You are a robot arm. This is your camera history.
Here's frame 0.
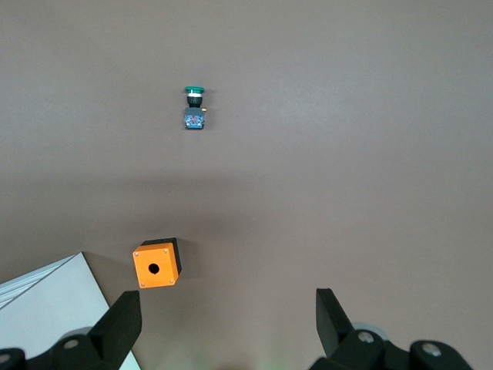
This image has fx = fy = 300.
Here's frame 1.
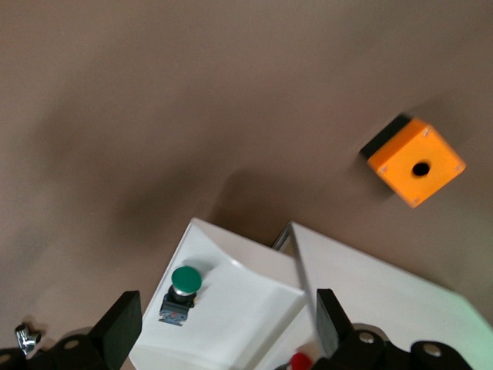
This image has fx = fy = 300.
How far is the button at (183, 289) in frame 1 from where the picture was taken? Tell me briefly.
Approximately 358 millimetres.
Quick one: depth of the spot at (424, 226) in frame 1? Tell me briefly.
Depth: 465 millimetres.
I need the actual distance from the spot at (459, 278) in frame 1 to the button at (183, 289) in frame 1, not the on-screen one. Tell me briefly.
Around 477 millimetres.
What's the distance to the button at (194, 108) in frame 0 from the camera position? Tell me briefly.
About 570 millimetres from the camera.
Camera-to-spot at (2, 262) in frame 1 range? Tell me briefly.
Somewhere near 492 millimetres.
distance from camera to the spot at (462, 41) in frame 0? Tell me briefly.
Depth: 558 millimetres.
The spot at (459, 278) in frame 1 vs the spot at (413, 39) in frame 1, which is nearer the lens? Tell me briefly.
Looks like the spot at (413, 39) in frame 1.
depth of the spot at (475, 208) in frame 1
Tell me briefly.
Somewhere near 449 millimetres.
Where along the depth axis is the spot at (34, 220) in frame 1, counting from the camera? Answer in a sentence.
It's roughly 453 millimetres from the lens.
